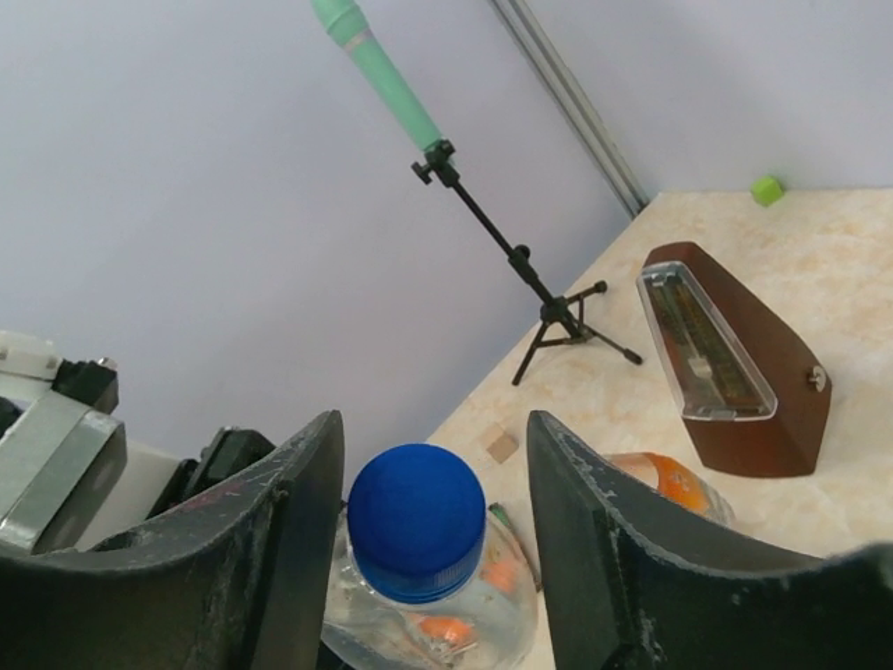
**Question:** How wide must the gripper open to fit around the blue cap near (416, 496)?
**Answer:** Approx. 0.028 metres.

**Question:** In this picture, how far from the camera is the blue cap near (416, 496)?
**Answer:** Approx. 0.124 metres.

